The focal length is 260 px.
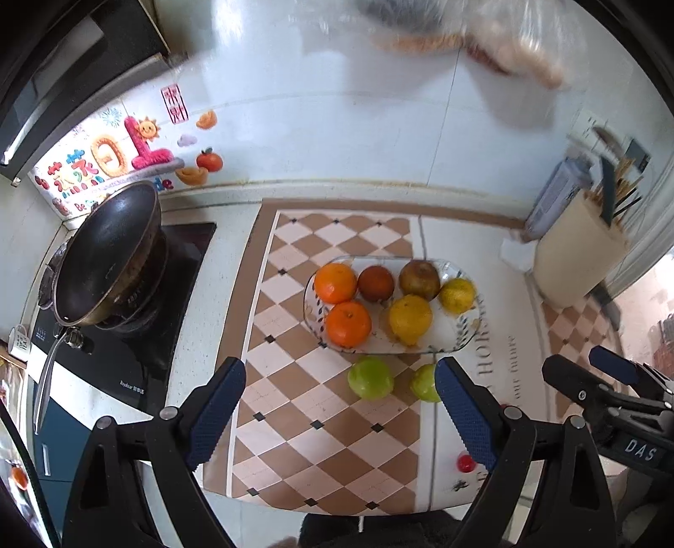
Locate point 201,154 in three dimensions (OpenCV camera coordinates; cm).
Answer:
(-27.7, -26.4, 41.6)

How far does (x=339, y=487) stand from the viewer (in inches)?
10.65

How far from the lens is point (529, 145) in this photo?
0.34m

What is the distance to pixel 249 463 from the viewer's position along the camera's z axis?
0.28m

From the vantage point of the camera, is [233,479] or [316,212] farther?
[316,212]

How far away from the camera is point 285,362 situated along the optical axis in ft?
1.18

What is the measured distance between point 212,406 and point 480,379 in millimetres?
384

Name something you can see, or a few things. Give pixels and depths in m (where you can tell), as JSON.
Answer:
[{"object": "black wok", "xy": [105, 257]}, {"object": "oval patterned plate", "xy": [464, 342], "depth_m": 0.341}]

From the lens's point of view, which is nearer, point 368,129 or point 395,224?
point 368,129

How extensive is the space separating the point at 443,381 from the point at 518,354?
0.37 metres

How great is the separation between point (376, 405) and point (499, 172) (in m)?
0.49

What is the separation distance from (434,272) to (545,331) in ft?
0.89

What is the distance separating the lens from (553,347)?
0.35 meters

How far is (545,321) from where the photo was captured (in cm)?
37.5

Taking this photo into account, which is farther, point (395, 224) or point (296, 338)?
point (395, 224)

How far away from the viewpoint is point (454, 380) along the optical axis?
9.2 cm

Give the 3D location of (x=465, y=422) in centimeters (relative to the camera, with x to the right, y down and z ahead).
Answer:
(4.7, 5.1, 7.8)

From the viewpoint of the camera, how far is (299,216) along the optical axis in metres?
0.50
